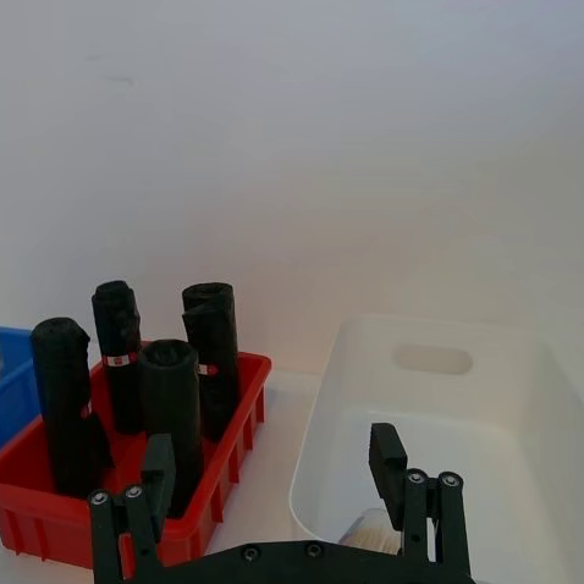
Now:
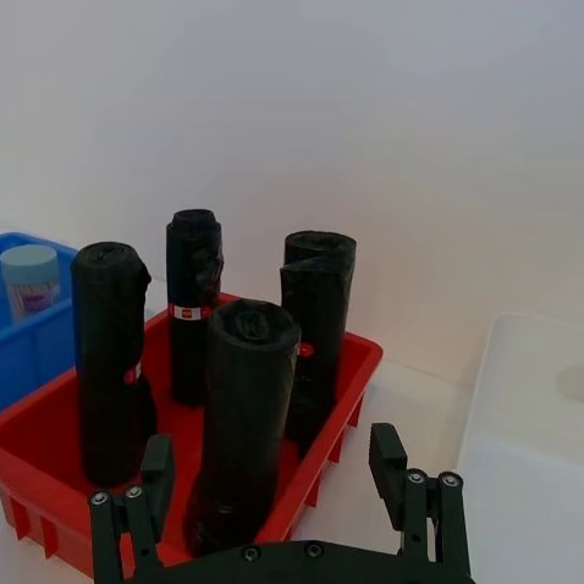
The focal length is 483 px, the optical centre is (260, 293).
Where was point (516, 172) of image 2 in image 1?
[339, 217]
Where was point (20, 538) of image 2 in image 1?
[17, 554]
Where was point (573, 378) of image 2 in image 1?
[402, 353]
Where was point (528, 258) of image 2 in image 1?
[361, 275]
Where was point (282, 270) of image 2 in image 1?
[183, 316]
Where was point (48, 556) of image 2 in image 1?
[43, 560]
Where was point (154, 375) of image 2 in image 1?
[101, 411]
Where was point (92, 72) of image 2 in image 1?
[0, 177]
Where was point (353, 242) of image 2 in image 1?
[230, 287]
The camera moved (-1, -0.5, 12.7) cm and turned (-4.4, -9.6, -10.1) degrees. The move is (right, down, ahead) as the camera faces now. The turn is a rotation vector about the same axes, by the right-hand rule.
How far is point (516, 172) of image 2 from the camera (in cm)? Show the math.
In image 1: (339, 217)
Lens distortion: small
With the camera's turn undone = (339, 217) rotated by (4.4, 9.6, 10.1) degrees = (443, 198)
Shift in x = 443 - 516 = -73 px
Pixels from centre = 443 - 260 = 183 px
Depth = (focal length × move right - pixels from centre × move ahead) / shift = (483 × (-1) - 183 × 12.7) / (-73) = (-483 - 2324.1) / (-73) = -2807.1 / (-73) = 38.5 cm
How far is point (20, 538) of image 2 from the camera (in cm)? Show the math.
In image 1: (17, 554)
Lens distortion: small
With the camera's turn undone = (17, 554) rotated by (4.4, 9.6, 10.1) degrees = (83, 457)
Shift in y = 457 - 538 = -81 px
Pixels from centre = 457 - 293 = 164 px
Depth = (focal length × move down - pixels from centre × move ahead) / shift = (483 × (-0.5) - 164 × 12.7) / (-81) = (-241.5 - 2082.8) / (-81) = -2324.3 / (-81) = 28.7 cm
